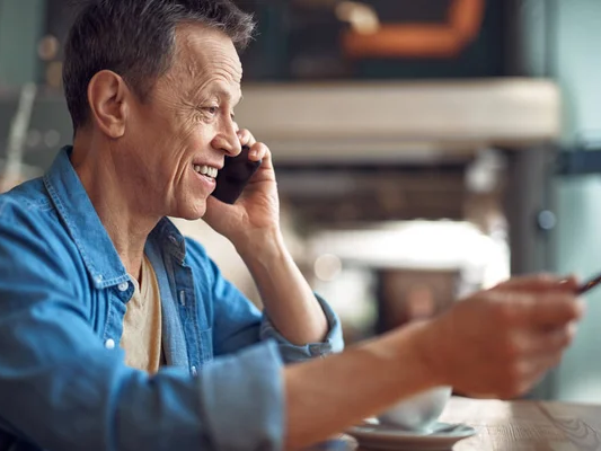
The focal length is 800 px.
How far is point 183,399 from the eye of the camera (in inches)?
28.7

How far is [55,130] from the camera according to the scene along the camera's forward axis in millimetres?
5034

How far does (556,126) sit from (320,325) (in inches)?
174

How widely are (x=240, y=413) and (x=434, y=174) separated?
7.92 meters

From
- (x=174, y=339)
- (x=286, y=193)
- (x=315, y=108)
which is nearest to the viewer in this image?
(x=174, y=339)

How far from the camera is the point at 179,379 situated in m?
0.75

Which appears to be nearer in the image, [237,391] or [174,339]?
[237,391]

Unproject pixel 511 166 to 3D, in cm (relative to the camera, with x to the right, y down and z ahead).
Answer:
(152, -43, 578)

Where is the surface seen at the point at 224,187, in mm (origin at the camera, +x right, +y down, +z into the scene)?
(-136, -68, 1444)

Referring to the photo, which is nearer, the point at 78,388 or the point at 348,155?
the point at 78,388

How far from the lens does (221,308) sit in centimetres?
143

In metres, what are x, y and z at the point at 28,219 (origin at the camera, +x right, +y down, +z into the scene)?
(-0.32, -0.01, 0.94)

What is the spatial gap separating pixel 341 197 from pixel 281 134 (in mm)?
4893

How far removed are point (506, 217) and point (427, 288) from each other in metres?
11.0

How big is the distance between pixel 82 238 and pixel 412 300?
1570 cm

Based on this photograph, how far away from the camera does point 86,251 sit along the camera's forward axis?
3.35ft

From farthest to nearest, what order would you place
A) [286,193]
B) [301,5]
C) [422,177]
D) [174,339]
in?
[286,193] → [422,177] → [301,5] → [174,339]

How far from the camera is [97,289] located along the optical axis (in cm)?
103

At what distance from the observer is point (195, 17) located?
1.20 metres

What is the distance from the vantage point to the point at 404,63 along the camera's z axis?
621 centimetres

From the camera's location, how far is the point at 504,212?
19.6 feet

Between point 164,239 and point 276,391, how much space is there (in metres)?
0.66

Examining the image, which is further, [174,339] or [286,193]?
[286,193]
